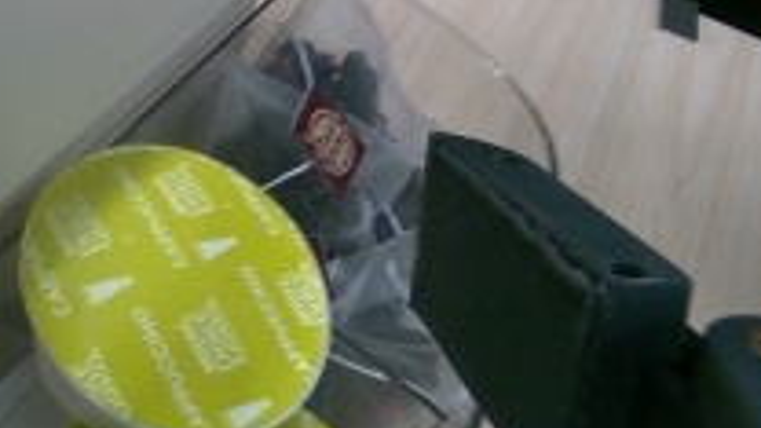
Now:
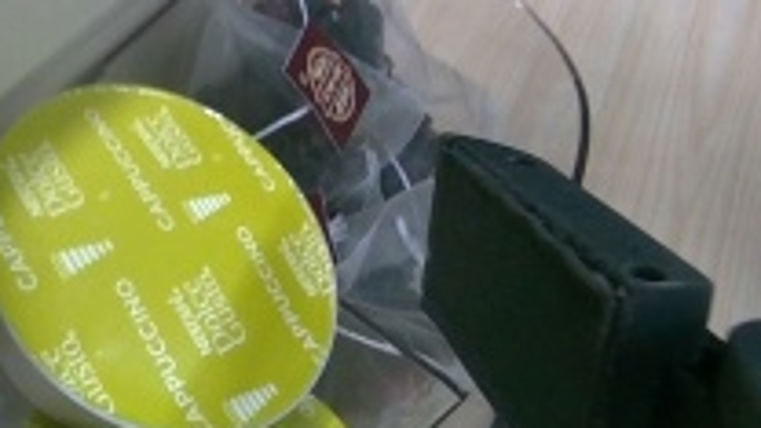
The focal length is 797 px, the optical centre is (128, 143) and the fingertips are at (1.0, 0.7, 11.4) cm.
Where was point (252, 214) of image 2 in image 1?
[256, 254]
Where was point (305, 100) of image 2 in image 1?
[308, 156]
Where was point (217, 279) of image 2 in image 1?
[222, 309]
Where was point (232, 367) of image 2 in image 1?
[232, 383]
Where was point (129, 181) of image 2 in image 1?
[149, 226]
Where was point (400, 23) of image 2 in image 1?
[393, 85]
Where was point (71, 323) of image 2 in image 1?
[96, 343]
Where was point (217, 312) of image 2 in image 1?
[221, 337]
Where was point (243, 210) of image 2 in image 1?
[248, 250]
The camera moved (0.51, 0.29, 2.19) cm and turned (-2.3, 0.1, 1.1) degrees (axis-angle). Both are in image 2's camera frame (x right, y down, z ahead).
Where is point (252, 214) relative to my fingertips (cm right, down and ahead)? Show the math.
Match in image 1: (256, 254)
Lens distortion: small
Corrected for the turn = (256, 254) rotated by (2.3, -0.1, -1.1) degrees = (256, 219)
Shift in y = 219 − 214 = 5 px, too small to triangulate
Depth by eye ≈ 11.7 cm
Right of the camera = (x − centre x) × depth / focal length = (252 − 128) × 11.7 / 797 = 1.8 cm
Down from the camera = (y − centre y) × depth / focal length = (214 − 143) × 11.7 / 797 = 1.0 cm
From the fingertips = (right, down, depth) − fingertips = (1.8, 1.0, 11.7) − (1.0, 0.7, 11.4) = (0.8, 0.3, 0.3) cm
Between the fingers? yes
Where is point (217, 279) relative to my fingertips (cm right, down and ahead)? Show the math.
Match in image 1: (222, 309)
Lens distortion: small
Corrected for the turn = (222, 309) rotated by (2.3, -0.1, -1.1) degrees = (223, 274)
Shift in x = 223 − 217 = 6 px, too small to triangulate
Depth by eye ≈ 11.0 cm
Right of the camera = (x − centre x) × depth / focal length = (217 − 128) × 11.0 / 797 = 1.2 cm
Down from the camera = (y − centre y) × depth / focal length = (279 − 143) × 11.0 / 797 = 1.9 cm
From the fingertips = (right, down, depth) − fingertips = (1.2, 1.9, 11.0) − (1.0, 0.7, 11.4) = (0.2, 1.2, -0.4) cm
Between the fingers? yes
